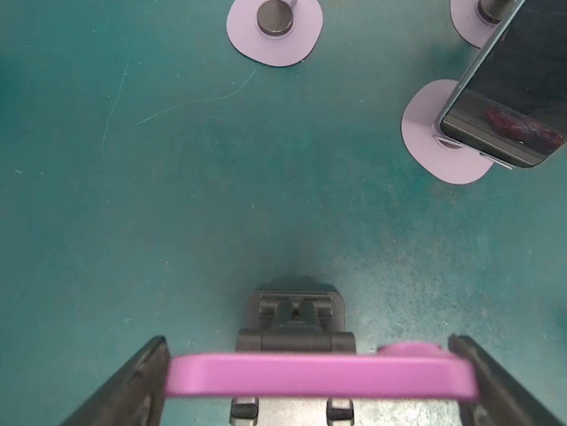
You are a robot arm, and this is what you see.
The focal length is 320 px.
Measured from the camera, the pink phone located at x=320, y=377 is 6.5 centimeters away.
